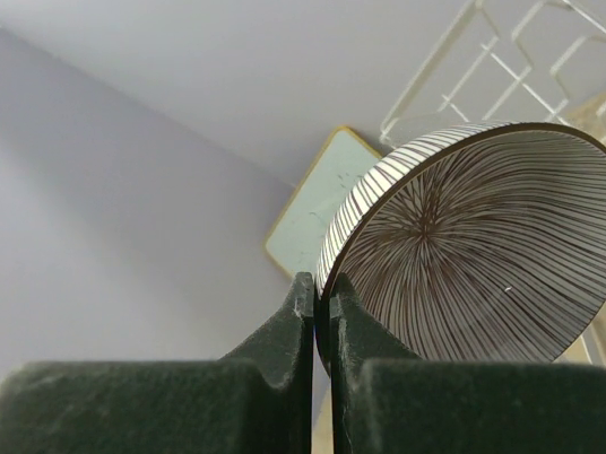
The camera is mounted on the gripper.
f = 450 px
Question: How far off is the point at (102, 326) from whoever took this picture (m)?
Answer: about 0.738 m

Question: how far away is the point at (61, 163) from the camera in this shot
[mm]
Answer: about 797 mm

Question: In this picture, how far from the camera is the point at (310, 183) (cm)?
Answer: about 76.5 cm

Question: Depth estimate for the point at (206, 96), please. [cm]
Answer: about 77.3 cm

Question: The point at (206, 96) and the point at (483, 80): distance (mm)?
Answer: about 459 mm

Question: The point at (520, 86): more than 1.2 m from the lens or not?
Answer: no

